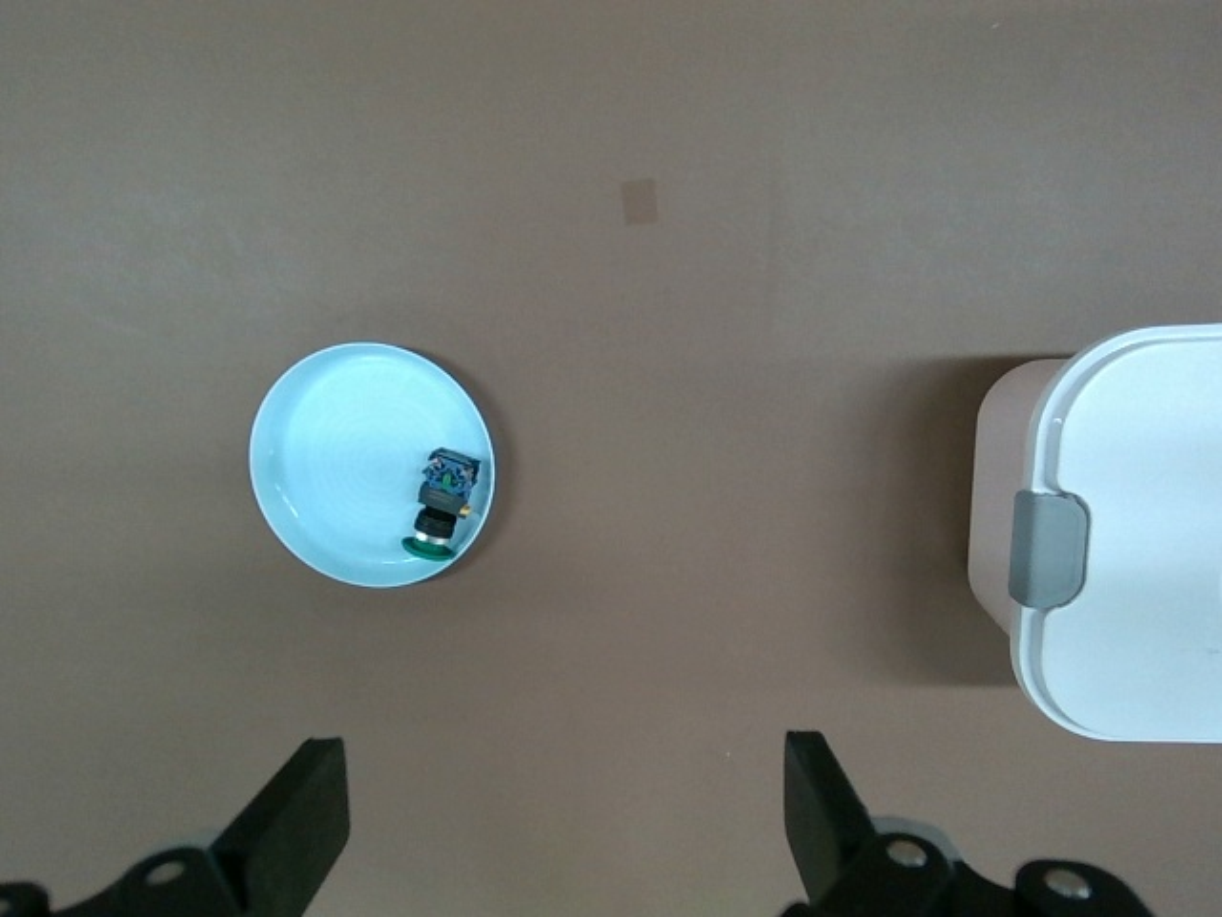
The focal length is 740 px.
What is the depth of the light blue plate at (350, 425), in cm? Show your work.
True size ≈ 18.3 cm
Edge pixels: (251, 465), (493, 465)
Size in pixels = 493 - 251 = 242 px
Distance from the camera = focal length * true size / size in pixels = 740 * 18.3 / 242 = 56.0 cm
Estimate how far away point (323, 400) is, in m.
0.56
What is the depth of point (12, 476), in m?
0.58
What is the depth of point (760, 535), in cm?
56.3
